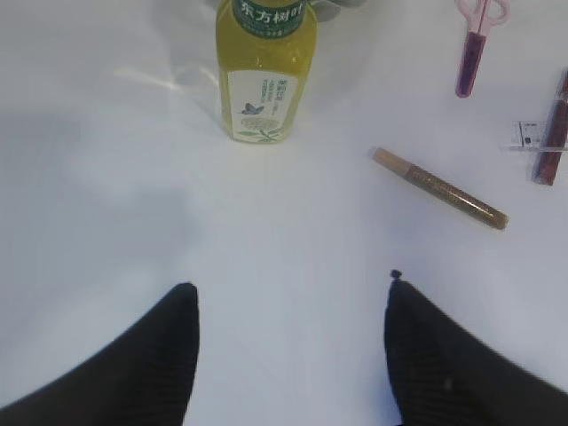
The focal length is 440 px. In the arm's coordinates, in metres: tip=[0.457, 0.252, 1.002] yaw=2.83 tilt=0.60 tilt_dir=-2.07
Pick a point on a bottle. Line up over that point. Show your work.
Bottle: pixel (267, 37)
Spot straight below the gripper: (252, 301)
Gap right in the image ≈ -0.002 m
Gap up in the image ≈ 0.143 m
Image right, in the arm's axes = (cos(yaw), sin(yaw)) = (cos(2.83), sin(2.83)) = (-0.952, 0.307)
Image up, in the arm's axes = (-sin(yaw), cos(yaw)) = (-0.307, -0.952)
Move = gap right · image right + gap up · image up = -0.002 · (-0.952, 0.307) + 0.143 · (-0.307, -0.952) = (-0.042, -0.137) m
Goal = tip + move = (0.457, 0.252) + (-0.042, -0.137) = (0.415, 0.115) m
Length of the move = √((-0.042)² + (-0.137)²) = 0.143 m
Already lined up (within 0.02 m)? 0.143 ≥ 0.02, so no
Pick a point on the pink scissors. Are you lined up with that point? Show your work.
Pink scissors: pixel (480, 21)
Spot straight below the gripper: (252, 301)
Gap right in the image ≈ 0.221 m
Gap up in the image ≈ 0.273 m
Image right, in the arm's axes = (cos(yaw), sin(yaw)) = (cos(2.83), sin(2.83)) = (-0.952, 0.307)
Image up, in the arm's axes = (-sin(yaw), cos(yaw)) = (-0.307, -0.952)
Move = gap right · image right + gap up · image up = 0.221 · (-0.952, 0.307) + 0.273 · (-0.307, -0.952) = (-0.294, -0.192) m
Goal = tip + move = (0.457, 0.252) + (-0.294, -0.192) = (0.163, 0.060) m
Length of the move = √((-0.294)² + (-0.192)²) = 0.351 m
Lined up (within 0.02 m)? 0.351 ≥ 0.02, so no
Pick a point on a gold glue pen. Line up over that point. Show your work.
Gold glue pen: pixel (438, 188)
Spot straight below the gripper: (252, 301)
Gap right in the image ≈ 0.160 m
Gap up in the image ≈ 0.097 m
Image right, in the arm's axes = (cos(yaw), sin(yaw)) = (cos(2.83), sin(2.83)) = (-0.952, 0.307)
Image up, in the arm's axes = (-sin(yaw), cos(yaw)) = (-0.307, -0.952)
Move = gap right · image right + gap up · image up = 0.160 · (-0.952, 0.307) + 0.097 · (-0.307, -0.952) = (-0.182, -0.043) m
Goal = tip + move = (0.457, 0.252) + (-0.182, -0.043) = (0.275, 0.209) m
Length of the move = √((-0.182)² + (-0.043)²) = 0.187 m
Already lined up (within 0.02 m)? 0.187 ≥ 0.02, so no
